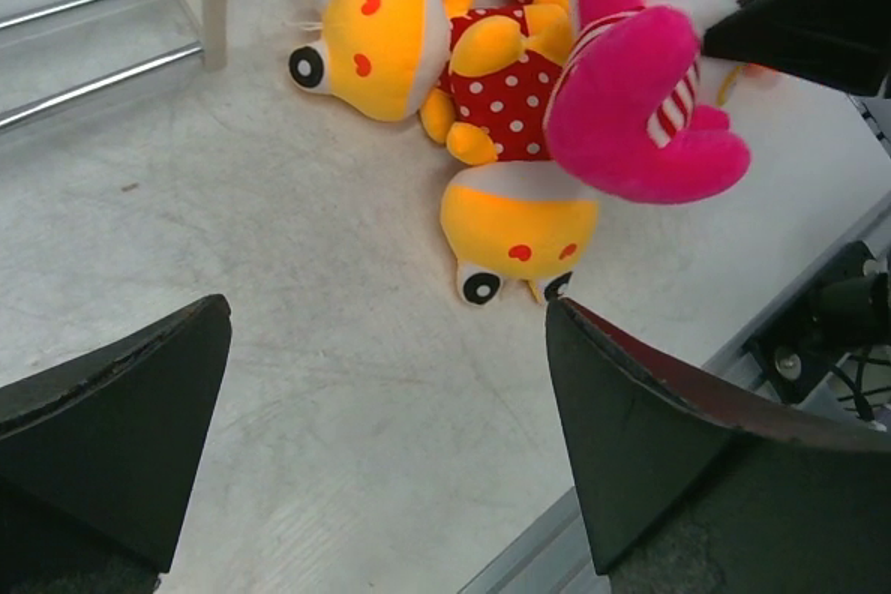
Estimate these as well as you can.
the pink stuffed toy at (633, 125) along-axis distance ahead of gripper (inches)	5.1
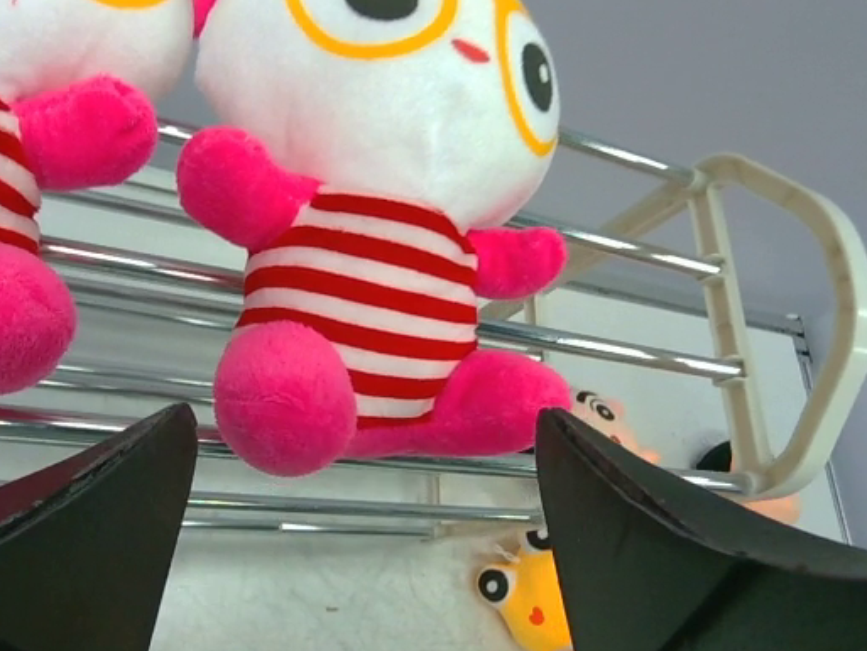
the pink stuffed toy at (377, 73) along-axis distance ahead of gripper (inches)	3.9
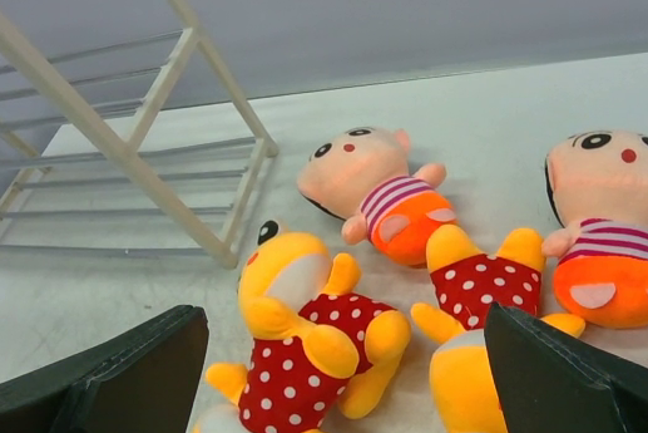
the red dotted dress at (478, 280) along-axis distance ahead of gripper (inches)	5.9
